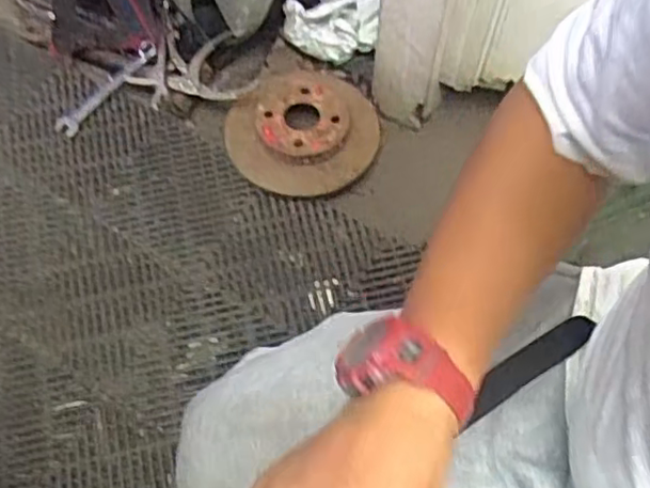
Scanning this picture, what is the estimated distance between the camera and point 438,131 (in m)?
1.05

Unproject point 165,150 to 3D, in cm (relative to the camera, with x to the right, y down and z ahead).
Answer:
(-24.5, -13.9, 103.0)

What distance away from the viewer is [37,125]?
1049mm

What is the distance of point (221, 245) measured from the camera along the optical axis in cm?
96.2

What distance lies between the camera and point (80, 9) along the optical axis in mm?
1110

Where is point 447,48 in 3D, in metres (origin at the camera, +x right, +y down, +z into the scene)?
(0.158, -0.251, 0.915)

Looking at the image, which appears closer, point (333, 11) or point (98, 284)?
point (98, 284)

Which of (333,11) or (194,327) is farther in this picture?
(333,11)

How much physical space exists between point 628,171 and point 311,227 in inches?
24.47

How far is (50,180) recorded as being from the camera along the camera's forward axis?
3.324ft

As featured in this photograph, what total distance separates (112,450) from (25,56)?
0.66m

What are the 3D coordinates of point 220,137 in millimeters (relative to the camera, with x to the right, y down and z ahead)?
(-163, -158, 1040)

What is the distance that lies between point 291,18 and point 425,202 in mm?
339

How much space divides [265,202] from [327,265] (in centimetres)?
13.6

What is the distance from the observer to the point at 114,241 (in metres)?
0.96

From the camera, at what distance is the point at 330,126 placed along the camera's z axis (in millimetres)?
1004

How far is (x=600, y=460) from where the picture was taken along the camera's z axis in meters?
0.44

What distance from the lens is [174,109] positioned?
1.03 meters

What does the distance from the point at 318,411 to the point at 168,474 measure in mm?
399

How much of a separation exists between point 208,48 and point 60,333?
0.48m
